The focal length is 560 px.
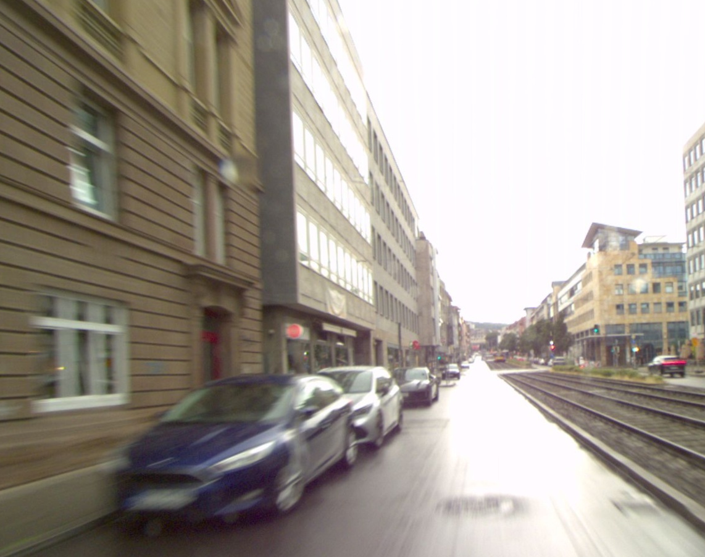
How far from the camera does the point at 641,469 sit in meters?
7.20

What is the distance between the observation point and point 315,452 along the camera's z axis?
270 inches

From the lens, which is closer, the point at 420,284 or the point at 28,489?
the point at 28,489

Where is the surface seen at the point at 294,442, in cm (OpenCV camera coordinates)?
(-59, 184, 639)

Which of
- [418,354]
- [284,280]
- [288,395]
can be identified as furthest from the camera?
[418,354]

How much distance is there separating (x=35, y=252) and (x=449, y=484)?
6.56 meters

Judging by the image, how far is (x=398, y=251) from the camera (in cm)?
4484

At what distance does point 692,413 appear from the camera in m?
13.3

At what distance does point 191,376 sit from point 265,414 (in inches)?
155

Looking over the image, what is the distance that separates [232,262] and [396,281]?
2814 centimetres

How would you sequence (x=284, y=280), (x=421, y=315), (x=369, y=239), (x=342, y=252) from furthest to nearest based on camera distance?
(x=421, y=315) → (x=369, y=239) → (x=342, y=252) → (x=284, y=280)

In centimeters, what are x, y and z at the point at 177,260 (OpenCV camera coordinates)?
(-330, -27, 1262)

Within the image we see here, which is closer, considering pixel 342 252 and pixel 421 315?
pixel 342 252

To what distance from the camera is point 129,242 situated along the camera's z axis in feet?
36.7

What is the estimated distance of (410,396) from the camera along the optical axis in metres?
19.6

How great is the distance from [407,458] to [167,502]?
17.2 feet

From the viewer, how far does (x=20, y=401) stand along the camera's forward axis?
334 inches

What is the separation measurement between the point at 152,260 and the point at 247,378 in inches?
185

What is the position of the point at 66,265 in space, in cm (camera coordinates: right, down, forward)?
(-403, -8, 965)

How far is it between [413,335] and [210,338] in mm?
38600

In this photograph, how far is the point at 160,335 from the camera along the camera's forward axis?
11.8m

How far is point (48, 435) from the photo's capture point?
882cm

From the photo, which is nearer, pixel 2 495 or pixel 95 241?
pixel 2 495
